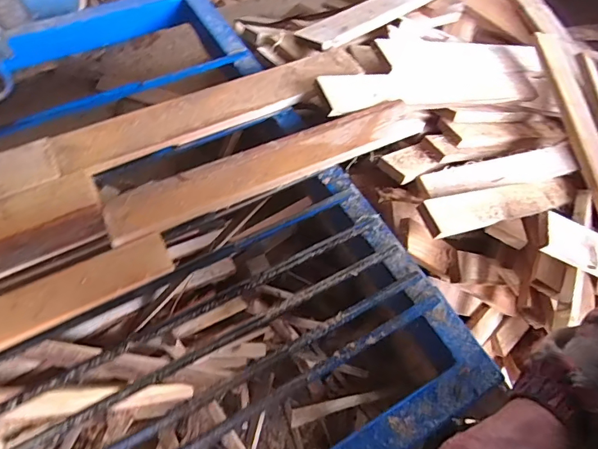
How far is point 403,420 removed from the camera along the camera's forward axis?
479 mm

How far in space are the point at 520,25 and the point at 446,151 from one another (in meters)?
0.45

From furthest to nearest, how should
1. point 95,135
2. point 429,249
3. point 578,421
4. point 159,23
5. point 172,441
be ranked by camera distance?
1. point 172,441
2. point 159,23
3. point 429,249
4. point 95,135
5. point 578,421

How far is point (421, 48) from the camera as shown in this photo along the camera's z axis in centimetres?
84.0

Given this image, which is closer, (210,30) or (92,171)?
(92,171)

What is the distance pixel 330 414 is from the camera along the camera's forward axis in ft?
4.04

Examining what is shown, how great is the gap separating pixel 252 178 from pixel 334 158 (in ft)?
0.40

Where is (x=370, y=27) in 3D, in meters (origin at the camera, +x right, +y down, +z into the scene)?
(0.136, -0.380, 0.817)

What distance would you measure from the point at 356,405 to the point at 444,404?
82.4 cm

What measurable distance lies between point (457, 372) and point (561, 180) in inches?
19.42

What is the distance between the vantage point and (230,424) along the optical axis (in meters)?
1.24

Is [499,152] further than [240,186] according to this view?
Yes

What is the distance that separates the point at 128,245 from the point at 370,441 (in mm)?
343

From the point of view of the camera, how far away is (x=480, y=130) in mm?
813

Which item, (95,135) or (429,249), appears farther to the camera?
(429,249)

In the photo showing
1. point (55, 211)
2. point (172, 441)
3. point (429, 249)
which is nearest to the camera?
point (55, 211)

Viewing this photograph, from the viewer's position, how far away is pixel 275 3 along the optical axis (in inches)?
84.22

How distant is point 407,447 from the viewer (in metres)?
0.47

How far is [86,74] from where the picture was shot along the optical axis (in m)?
1.77

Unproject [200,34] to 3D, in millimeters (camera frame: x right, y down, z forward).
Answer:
(-192, -372, 820)

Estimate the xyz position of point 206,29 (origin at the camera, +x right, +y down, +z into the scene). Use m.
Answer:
(-0.174, -0.368, 0.789)

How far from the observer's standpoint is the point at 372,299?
53.5cm

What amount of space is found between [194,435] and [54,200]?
874mm
